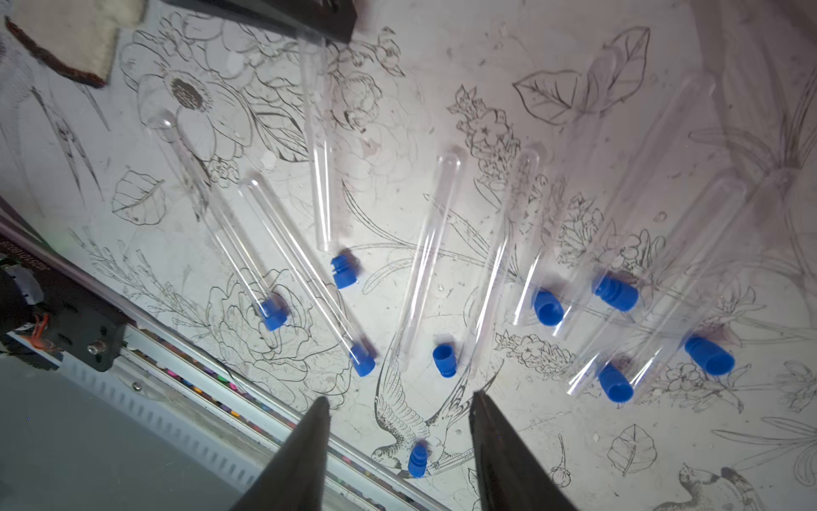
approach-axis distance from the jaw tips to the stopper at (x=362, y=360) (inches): 4.0
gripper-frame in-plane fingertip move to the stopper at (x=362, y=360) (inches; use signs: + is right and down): [-1.3, 3.2]
